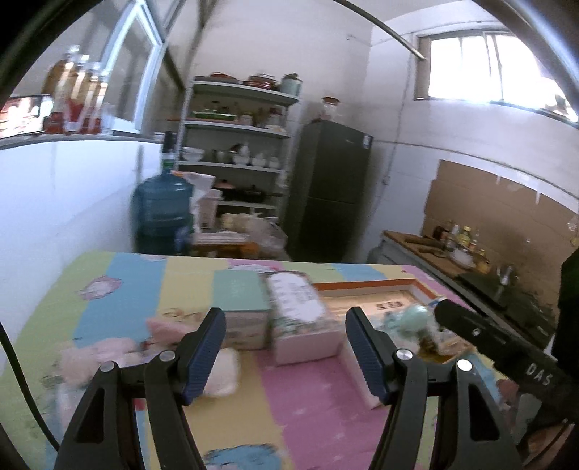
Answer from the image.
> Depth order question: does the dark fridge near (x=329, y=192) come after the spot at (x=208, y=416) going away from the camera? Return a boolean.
True
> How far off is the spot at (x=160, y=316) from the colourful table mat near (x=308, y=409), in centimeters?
About 23.1 centimeters
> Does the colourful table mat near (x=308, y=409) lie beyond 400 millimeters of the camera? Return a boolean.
False
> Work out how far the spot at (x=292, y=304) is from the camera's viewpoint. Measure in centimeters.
About 26.9 centimeters
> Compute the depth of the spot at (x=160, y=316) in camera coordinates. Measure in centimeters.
About 27.2 centimeters
